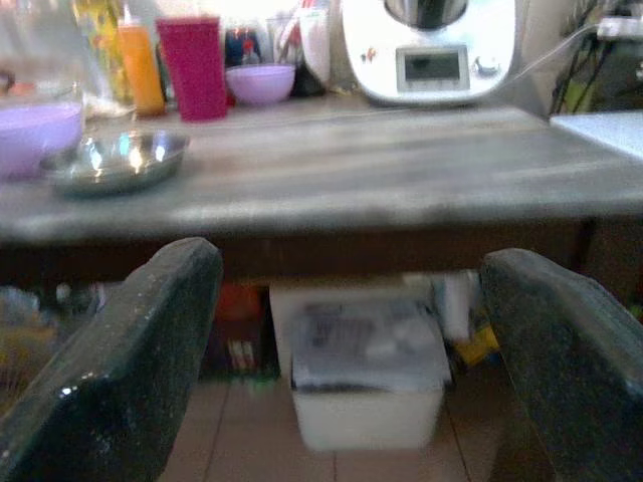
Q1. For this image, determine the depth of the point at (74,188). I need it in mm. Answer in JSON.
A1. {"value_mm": 394}

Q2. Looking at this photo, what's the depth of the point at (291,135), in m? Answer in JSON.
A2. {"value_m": 0.596}

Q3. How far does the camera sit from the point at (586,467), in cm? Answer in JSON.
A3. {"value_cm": 6.6}

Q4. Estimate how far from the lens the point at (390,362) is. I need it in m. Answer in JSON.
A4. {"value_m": 0.816}

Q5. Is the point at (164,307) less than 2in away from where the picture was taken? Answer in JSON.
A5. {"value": false}

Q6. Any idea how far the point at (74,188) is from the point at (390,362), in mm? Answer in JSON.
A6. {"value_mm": 640}

